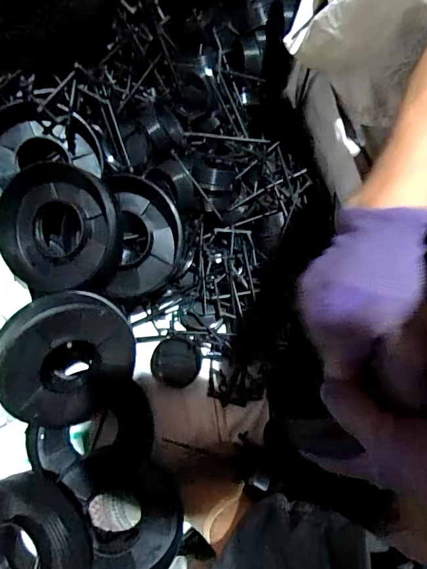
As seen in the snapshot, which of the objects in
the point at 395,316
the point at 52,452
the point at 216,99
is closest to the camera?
the point at 395,316

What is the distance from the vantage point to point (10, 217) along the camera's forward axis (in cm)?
49.9

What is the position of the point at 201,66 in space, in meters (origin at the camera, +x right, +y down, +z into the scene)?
(-0.016, -0.306, 0.575)

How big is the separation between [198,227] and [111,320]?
0.19 meters

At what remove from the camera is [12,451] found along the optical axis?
1.776ft

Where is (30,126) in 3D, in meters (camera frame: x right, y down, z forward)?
(-0.246, -0.212, 0.556)

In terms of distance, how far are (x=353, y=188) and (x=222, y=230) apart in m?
0.19

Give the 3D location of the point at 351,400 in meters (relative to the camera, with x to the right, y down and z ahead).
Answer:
(0.096, 0.081, 0.281)

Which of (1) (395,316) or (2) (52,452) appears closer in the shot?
(1) (395,316)

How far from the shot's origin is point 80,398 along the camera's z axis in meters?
0.48

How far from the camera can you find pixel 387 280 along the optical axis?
10.25 inches

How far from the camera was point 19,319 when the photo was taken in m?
0.43

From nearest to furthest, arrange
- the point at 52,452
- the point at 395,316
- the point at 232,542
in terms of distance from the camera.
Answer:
1. the point at 395,316
2. the point at 232,542
3. the point at 52,452

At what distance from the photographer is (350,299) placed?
10.45 inches

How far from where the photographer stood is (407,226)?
25.8 centimetres

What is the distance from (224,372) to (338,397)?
29.0 centimetres

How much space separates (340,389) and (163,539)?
12.89 inches

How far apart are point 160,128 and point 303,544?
20.20 inches

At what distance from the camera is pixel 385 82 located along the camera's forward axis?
1.491 ft

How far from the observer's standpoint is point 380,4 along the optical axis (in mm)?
367

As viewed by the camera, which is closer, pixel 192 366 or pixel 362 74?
pixel 362 74

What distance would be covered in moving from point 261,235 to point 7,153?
0.36m
